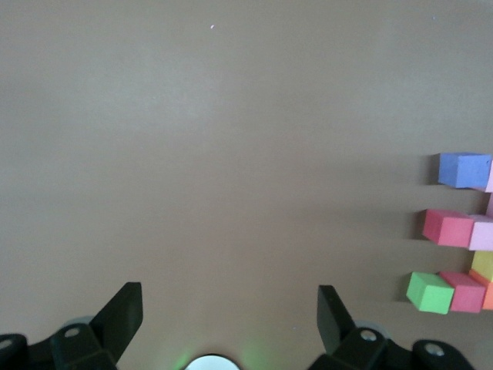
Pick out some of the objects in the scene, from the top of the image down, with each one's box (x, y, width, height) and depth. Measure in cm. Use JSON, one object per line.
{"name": "blue cube", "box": [438, 153, 53, 35], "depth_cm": 56.8}
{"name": "pink cube", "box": [423, 210, 52, 38], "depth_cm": 58.6}
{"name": "pink cube", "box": [439, 271, 47, 42], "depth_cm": 61.6}
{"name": "green cube", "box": [407, 272, 47, 42], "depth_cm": 61.6}

